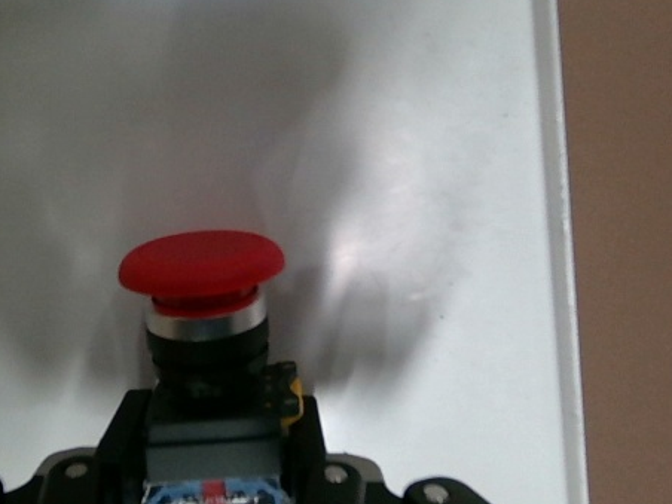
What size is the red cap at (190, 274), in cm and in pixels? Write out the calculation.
True span ≈ 3.7 cm
Edge pixels: (119, 274), (275, 274)
Span in pixels = 275 - 119 = 156 px
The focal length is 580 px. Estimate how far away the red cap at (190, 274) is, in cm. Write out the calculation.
Distance = focal length · true span / span in pixels = 580 · 3.7 / 156 = 13.8 cm
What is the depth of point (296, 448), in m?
0.131
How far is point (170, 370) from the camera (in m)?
0.138
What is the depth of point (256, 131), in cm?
15.7
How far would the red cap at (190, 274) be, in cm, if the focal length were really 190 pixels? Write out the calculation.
Distance = focal length · true span / span in pixels = 190 · 3.7 / 156 = 4.5 cm
